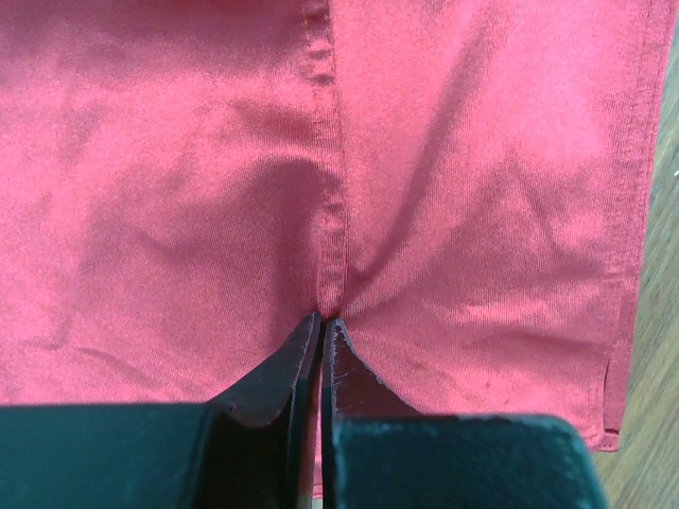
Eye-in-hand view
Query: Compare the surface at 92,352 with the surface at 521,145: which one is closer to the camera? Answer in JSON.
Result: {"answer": "surface at 521,145"}
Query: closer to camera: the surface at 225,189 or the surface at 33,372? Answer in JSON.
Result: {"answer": "surface at 225,189"}
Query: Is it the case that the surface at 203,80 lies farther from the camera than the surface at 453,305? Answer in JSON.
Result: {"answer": false}
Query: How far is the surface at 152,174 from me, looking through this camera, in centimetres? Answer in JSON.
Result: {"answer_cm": 13.4}
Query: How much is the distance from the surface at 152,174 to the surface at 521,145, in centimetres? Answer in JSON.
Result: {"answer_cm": 12.1}
